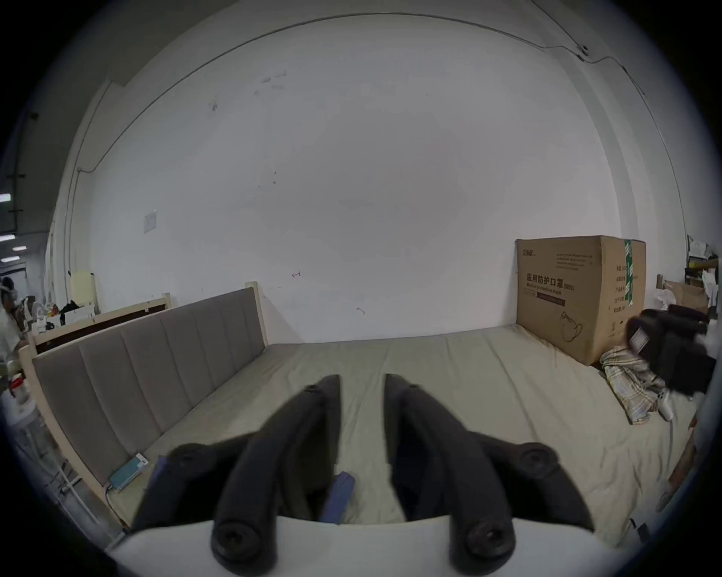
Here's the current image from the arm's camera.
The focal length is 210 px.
Depth of the surface at 280,164 from the viewer in m?
1.033 m

What's the distance to the surface at 276,123 from the camera position in m?
0.988 m

What's the distance to the surface at 271,136 from the camera position in m?
1.005 m

For this image, is the camera closer to the surface at 188,318 or not, when compared with the surface at 188,300? Write 1 for yes and 0 for no.
1

Depth estimate for the surface at 502,320, please. [m]
1.067 m

